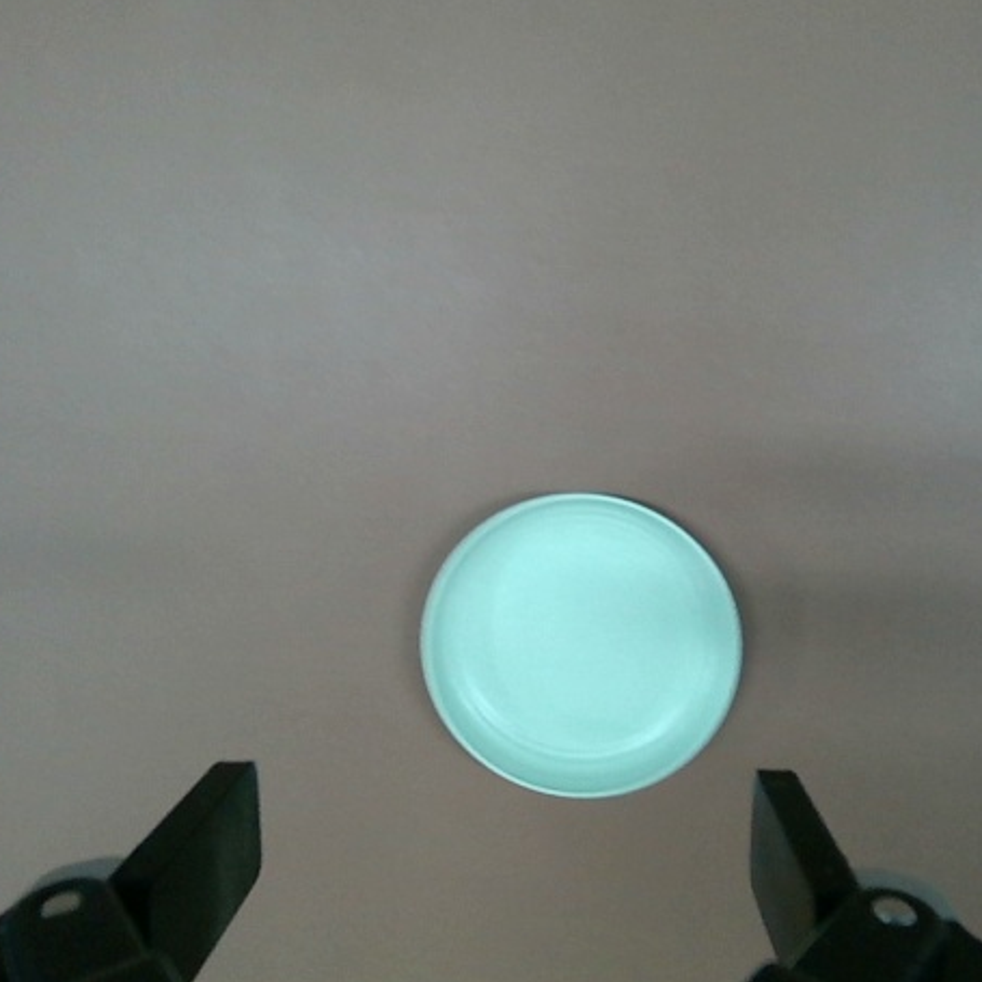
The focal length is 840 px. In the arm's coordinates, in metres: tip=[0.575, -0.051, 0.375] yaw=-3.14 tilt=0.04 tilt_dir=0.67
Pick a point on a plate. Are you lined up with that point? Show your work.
Plate: pixel (581, 629)
Going straight down, the gripper lands at: (563, 524)
Offset right in the picture ≈ 0.011 m
Offset up in the picture ≈ -0.070 m
Picture right, in the arm's axes = (cos(yaw), sin(yaw)) = (cos(-3.14), sin(-3.14)) = (-1.000, -0.002)
Picture up, in the arm's axes = (-sin(yaw), cos(yaw)) = (0.002, -1.000)
Move = offset right × picture right + offset up × picture up = 0.011 × (-1.000, -0.002) + (-0.070) × (0.002, -1.000) = (-0.011, 0.070) m
Goal = tip + move = (0.575, -0.051) + (-0.011, 0.070) = (0.564, 0.019) m
Distance to move = √((-0.011)² + 0.070²) = 0.071 m
Lined up (within 0.02 m)? 0.071 ≥ 0.02, so no
